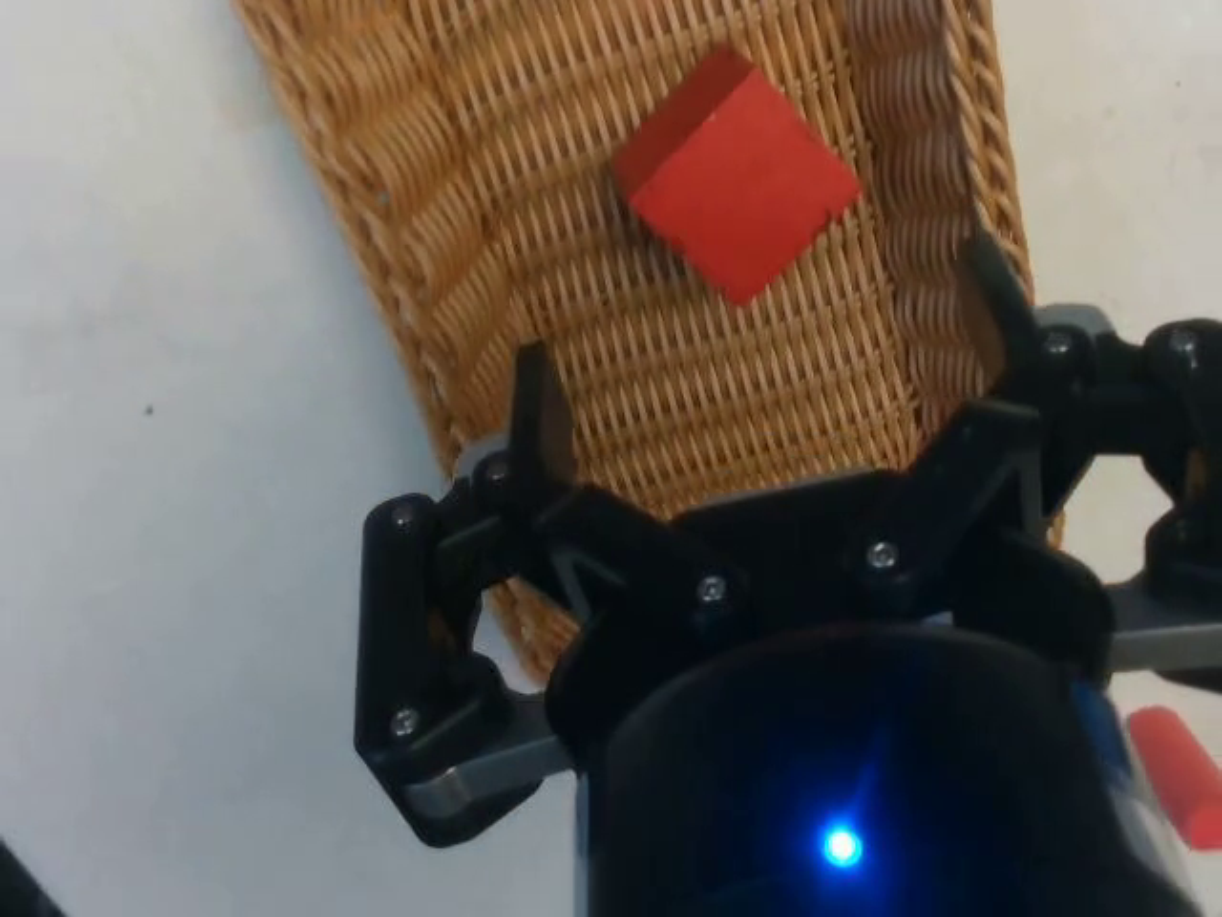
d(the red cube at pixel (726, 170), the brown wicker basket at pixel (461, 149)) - 9.4 cm
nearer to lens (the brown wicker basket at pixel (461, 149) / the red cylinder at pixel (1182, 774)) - the brown wicker basket
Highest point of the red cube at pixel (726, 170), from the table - 6.8 cm
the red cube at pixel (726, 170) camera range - 32.6 cm
